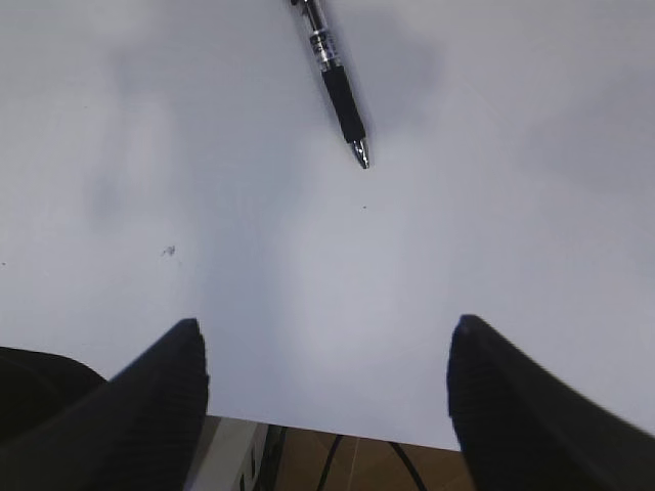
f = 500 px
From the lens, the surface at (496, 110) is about 0.267 m away.
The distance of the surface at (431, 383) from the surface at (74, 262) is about 0.216 m.
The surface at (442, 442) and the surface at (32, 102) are 0.300 m apart.
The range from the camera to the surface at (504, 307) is 0.288 m.
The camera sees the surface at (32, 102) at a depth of 0.266 m.
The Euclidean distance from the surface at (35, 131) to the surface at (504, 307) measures 0.274 m.
